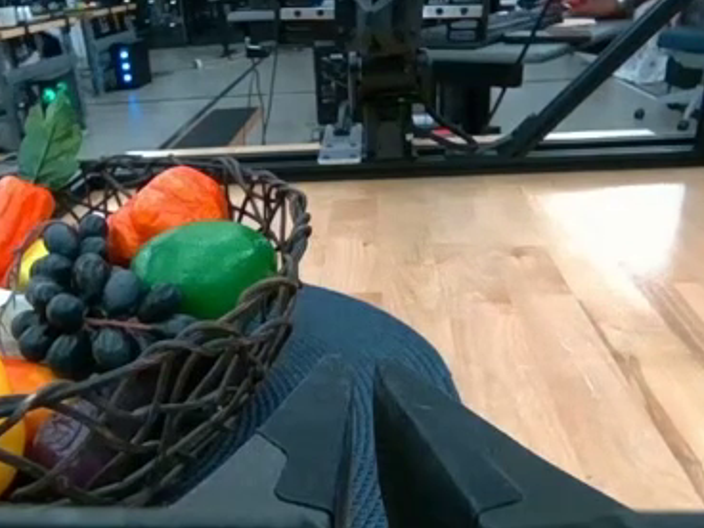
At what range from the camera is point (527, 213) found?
617 mm

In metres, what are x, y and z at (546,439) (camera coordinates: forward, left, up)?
(0.325, -0.099, -0.090)

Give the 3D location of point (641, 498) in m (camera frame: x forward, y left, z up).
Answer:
(0.288, -0.131, -0.107)

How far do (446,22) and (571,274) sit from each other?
0.25m

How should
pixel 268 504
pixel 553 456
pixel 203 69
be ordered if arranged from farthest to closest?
pixel 203 69, pixel 553 456, pixel 268 504

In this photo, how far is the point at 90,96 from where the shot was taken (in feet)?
17.06

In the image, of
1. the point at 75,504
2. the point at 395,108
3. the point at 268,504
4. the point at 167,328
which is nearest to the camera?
the point at 268,504

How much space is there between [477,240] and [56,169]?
0.35 meters

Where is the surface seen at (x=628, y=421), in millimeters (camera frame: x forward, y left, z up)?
(337, -145, -84)

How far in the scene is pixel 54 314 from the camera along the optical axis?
280 mm

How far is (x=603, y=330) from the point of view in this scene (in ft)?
1.38

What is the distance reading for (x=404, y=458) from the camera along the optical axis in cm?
8.3

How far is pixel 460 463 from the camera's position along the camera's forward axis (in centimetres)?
6.9

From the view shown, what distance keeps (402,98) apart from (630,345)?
41.8 centimetres

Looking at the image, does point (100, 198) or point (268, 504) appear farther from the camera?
point (100, 198)

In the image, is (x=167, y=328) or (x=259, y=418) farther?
(x=259, y=418)

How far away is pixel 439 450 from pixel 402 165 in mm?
676

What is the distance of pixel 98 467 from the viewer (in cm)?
23.1

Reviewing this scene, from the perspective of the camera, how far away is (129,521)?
0.111 ft

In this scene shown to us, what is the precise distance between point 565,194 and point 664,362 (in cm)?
30.9

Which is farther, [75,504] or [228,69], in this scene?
[228,69]

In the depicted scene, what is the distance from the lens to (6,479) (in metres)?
0.22

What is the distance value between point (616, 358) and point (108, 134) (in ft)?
14.84
